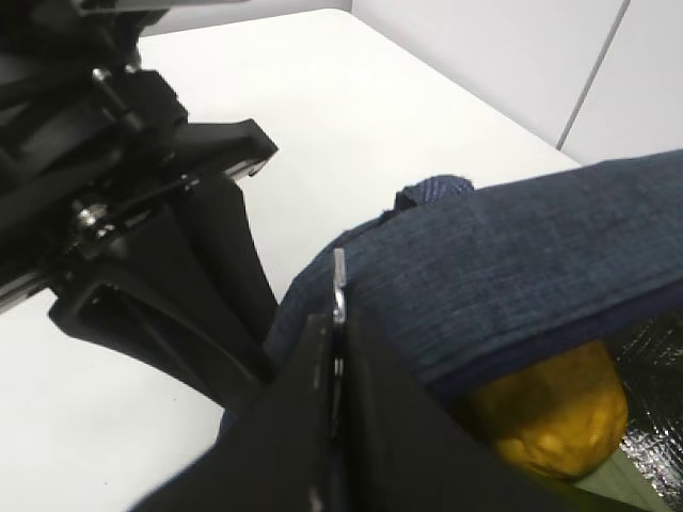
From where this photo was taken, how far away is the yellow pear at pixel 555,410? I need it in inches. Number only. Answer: 7.7
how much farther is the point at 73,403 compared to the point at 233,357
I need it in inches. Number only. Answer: 5.7
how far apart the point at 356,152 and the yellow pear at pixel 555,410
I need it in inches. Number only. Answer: 13.8
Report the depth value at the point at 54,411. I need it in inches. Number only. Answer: 11.8
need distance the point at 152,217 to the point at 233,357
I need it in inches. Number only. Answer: 1.9
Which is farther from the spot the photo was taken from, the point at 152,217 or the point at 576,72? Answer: point at 576,72
